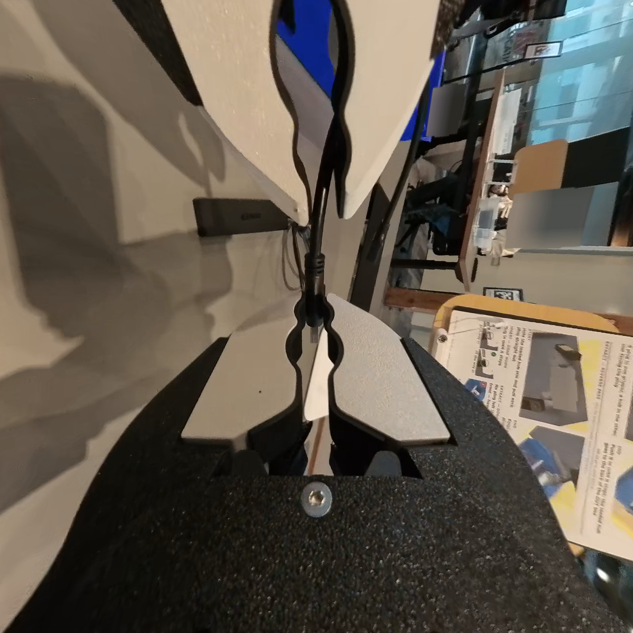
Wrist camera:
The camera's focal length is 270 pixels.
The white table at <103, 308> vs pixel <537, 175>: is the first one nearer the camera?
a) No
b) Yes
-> b
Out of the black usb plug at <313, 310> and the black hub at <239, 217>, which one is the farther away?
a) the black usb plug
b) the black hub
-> b
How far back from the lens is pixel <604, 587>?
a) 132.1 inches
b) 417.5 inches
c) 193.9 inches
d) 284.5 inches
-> a
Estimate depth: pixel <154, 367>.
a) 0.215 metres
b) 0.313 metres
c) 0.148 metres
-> a
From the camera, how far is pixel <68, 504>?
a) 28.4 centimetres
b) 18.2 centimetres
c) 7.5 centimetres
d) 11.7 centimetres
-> b
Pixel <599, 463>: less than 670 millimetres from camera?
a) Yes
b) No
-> a
